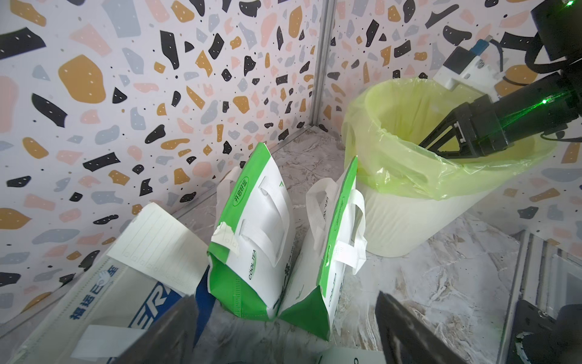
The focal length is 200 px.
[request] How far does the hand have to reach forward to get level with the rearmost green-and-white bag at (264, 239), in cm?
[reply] 19.6 cm
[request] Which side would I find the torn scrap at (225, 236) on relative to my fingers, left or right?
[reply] left
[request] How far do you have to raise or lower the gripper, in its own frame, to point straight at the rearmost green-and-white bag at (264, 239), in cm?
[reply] down 12.6 cm
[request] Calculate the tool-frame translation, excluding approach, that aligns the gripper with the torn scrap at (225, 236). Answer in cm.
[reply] left 7.1 cm / down 6.3 cm
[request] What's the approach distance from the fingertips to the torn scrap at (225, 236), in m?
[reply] 0.125 m
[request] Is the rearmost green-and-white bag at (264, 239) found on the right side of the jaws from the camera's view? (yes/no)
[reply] no
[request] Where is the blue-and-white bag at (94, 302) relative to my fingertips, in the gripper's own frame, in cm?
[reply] left 19.6 cm / down 10.0 cm / forward 7.4 cm
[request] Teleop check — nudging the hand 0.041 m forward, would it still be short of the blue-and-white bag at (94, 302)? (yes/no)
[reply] yes
